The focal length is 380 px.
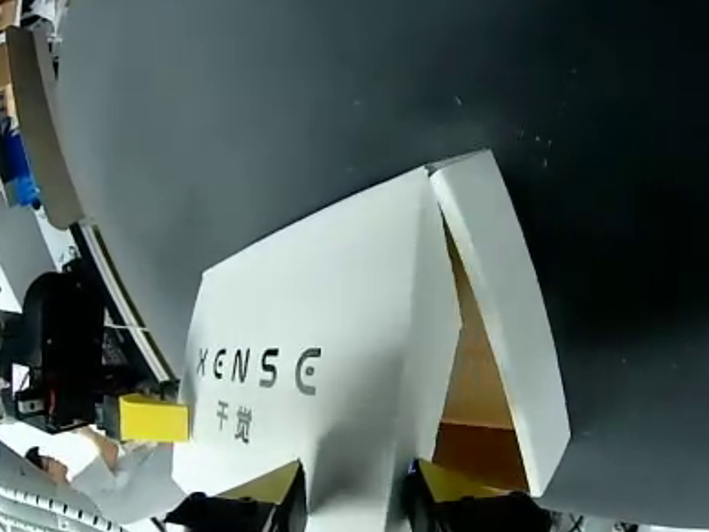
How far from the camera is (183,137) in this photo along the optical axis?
274mm

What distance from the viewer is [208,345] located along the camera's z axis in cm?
21.6

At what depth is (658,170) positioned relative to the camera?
0.093m

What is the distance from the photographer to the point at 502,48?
0.371ft

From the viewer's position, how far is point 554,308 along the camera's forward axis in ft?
0.456

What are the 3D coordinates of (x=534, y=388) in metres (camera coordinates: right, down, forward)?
(0.067, 0.043, 0.126)

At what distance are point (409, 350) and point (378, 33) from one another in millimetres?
128

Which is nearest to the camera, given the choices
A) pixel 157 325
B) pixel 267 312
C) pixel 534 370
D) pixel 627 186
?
pixel 627 186

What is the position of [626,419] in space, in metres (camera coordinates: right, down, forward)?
(0.121, 0.062, 0.128)

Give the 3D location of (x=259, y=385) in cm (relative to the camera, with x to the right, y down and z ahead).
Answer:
(-4.1, 5.1, 15.7)

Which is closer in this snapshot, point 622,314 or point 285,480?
point 285,480

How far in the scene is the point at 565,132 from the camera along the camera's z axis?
0.112 metres

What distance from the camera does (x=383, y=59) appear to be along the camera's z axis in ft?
0.476

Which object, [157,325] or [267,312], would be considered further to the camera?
[157,325]

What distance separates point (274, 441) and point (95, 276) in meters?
1.304

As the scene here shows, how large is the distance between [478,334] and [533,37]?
0.424 feet

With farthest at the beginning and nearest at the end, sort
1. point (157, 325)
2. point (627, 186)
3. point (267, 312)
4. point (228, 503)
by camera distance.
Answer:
point (157, 325)
point (267, 312)
point (627, 186)
point (228, 503)

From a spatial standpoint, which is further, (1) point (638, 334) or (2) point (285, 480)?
(1) point (638, 334)

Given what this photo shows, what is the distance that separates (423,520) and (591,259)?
0.106m

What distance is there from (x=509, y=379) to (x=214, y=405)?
6.07 inches

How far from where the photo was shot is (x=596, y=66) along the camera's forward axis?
0.310 ft

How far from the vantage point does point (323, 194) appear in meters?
0.201

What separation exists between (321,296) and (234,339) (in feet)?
0.241
